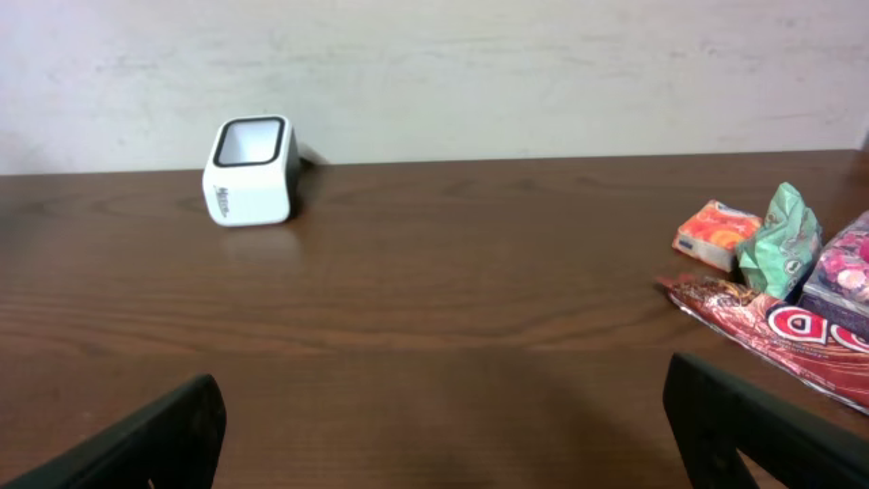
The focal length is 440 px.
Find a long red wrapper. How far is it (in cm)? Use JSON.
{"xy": [782, 332], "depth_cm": 29.8}
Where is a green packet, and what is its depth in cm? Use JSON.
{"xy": [780, 251], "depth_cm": 33.0}
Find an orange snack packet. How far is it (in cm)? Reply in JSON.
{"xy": [710, 235], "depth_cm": 38.5}
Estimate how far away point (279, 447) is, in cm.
26.7
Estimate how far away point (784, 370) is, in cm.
29.4
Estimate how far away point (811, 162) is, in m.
0.557
